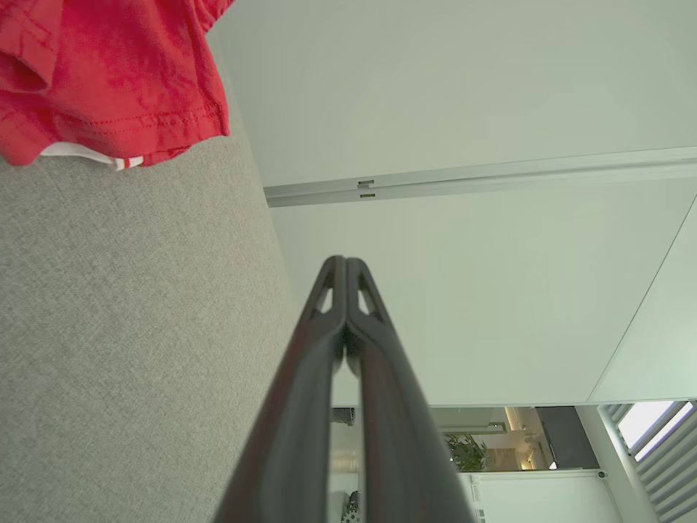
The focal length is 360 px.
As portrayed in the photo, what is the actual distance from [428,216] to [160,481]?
27.77 inches

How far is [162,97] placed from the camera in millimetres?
161

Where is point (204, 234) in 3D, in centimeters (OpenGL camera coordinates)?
(-11.3, 2.1, -27.2)

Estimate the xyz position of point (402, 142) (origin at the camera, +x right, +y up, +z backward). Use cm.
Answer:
(10.5, 23.1, -68.6)

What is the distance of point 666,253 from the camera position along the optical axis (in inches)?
33.41

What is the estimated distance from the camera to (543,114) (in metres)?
0.644

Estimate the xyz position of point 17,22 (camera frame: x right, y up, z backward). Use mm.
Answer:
(-104, 75, -98)

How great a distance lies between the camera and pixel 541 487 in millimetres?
3150

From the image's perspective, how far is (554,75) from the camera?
1.967 feet

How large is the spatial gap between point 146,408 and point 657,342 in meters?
1.362

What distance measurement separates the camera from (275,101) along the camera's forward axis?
2.085 feet

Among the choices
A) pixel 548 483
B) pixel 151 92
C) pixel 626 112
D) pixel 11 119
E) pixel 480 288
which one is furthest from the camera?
pixel 548 483

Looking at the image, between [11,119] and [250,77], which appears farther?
[250,77]

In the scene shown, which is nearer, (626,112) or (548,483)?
(626,112)

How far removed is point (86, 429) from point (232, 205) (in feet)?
0.692

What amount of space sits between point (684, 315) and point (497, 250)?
2.017 ft

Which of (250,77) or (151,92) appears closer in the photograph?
(151,92)

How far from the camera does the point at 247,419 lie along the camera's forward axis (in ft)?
1.107

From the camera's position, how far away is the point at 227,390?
0.991 feet

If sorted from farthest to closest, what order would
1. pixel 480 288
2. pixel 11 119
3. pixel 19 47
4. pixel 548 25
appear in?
pixel 480 288 → pixel 548 25 → pixel 11 119 → pixel 19 47

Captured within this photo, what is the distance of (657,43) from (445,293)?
2.126 ft

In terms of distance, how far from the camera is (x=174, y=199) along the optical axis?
0.236 metres

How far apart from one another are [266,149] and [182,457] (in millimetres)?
588
